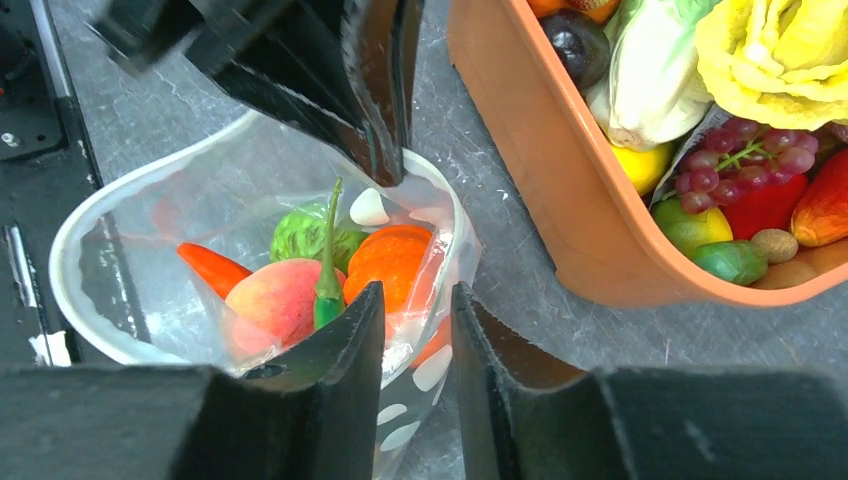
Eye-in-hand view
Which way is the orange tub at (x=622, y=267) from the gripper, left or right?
right
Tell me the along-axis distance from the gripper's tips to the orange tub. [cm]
about 8.7 centimetres
